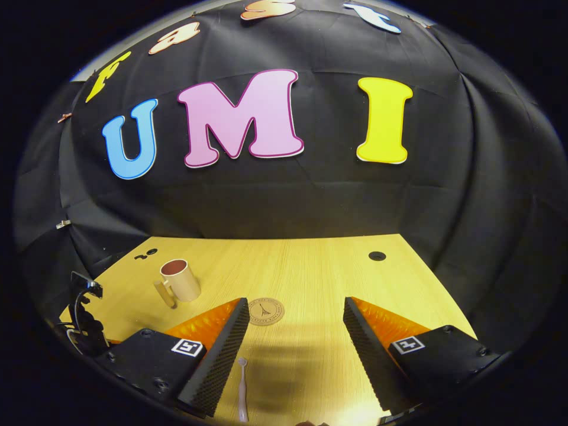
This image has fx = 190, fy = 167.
- quick q: the spot at pixel (155, 301) farther from cam than the spot at pixel (351, 196)?
a) No
b) Yes
- a) No
- i need the depth for the spot at pixel (380, 130)
a) 169 mm
b) 445 mm
c) 722 mm
d) 274 mm
- b) 445 mm
- Of the two, the spot at pixel (322, 224) and the spot at pixel (351, 81), which is closest to the camera?
a) the spot at pixel (351, 81)
b) the spot at pixel (322, 224)
- a) the spot at pixel (351, 81)
- I need to know which of the spot at pixel (394, 221) and the spot at pixel (400, 285) is farther from the camera.
a) the spot at pixel (394, 221)
b) the spot at pixel (400, 285)
- a) the spot at pixel (394, 221)
- In the actual world, the spot at pixel (394, 221) is how far from the spot at pixel (400, 285)?
a) 86 mm
b) 157 mm
c) 47 mm
d) 287 mm
- d) 287 mm
